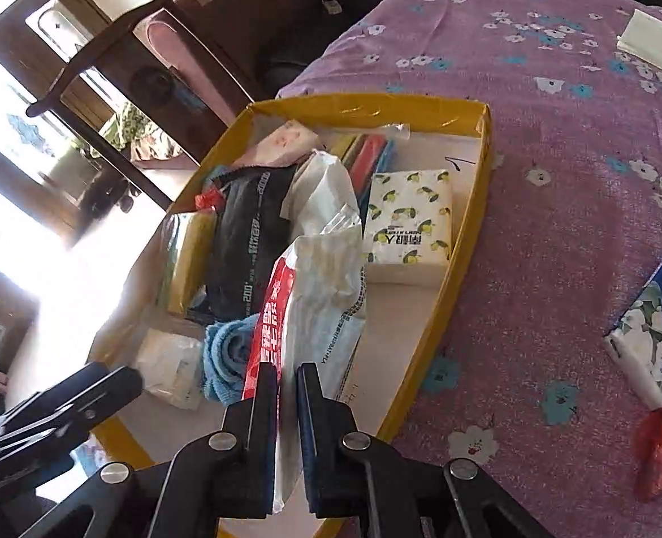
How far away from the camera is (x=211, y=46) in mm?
680

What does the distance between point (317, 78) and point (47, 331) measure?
2630 mm

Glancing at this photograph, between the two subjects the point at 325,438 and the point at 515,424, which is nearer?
the point at 325,438

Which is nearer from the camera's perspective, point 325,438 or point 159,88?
point 325,438

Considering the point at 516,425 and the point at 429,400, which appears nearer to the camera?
the point at 516,425

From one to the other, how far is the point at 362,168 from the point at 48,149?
3.063m

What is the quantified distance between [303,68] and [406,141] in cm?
107.1

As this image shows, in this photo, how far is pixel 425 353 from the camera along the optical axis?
5.83 inches

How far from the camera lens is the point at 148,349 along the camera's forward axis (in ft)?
0.739

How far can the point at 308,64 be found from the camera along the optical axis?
109.3 centimetres

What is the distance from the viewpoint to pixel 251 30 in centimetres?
111.6

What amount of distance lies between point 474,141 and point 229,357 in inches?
8.70

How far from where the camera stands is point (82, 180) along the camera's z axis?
2.361 metres

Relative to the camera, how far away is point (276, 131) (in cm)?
29.7

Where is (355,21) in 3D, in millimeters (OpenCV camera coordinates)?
(143, -1028, 1181)

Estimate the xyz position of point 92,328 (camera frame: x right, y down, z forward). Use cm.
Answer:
(-135.4, 33.9, 162.6)

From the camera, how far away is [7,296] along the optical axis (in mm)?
1937
